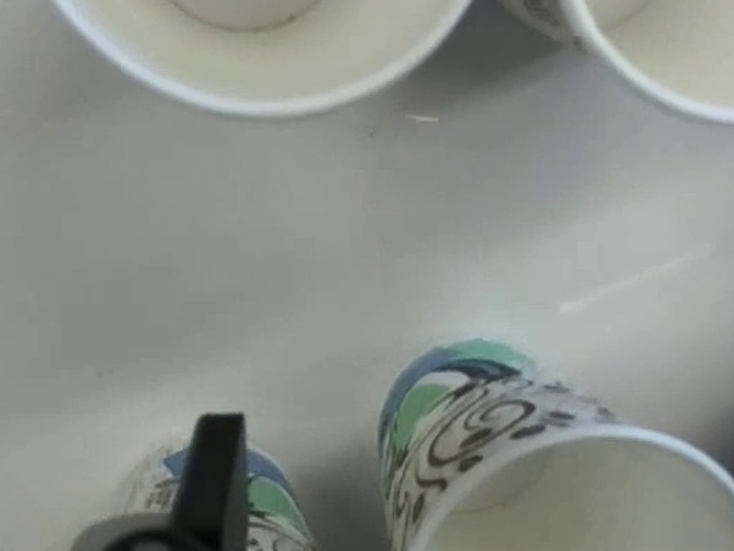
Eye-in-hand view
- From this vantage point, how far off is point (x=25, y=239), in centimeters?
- About 30.2 cm
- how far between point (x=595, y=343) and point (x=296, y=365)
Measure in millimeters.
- About 99 mm
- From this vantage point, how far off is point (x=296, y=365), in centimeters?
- About 32.5 cm
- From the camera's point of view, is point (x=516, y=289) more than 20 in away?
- No
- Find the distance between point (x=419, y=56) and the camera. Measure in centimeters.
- About 18.9 cm
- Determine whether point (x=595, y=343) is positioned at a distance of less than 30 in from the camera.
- Yes
